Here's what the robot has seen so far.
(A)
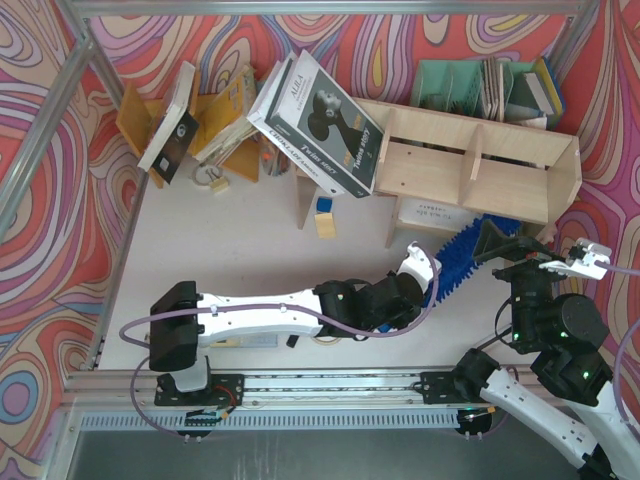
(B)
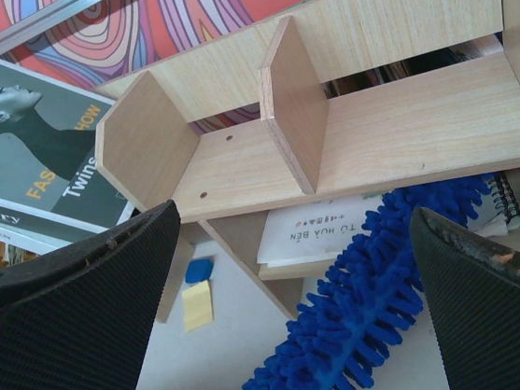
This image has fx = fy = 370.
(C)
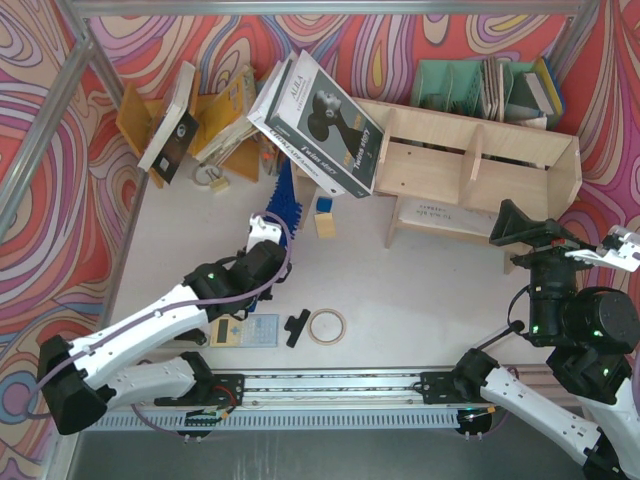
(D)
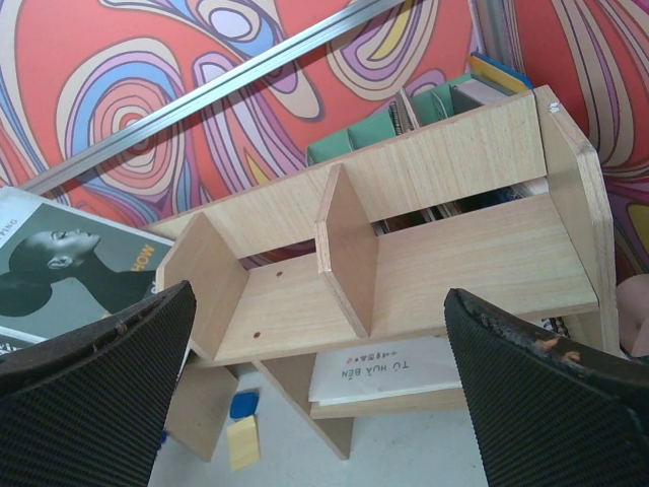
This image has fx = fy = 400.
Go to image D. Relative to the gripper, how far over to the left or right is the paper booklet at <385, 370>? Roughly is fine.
Right by 7 cm
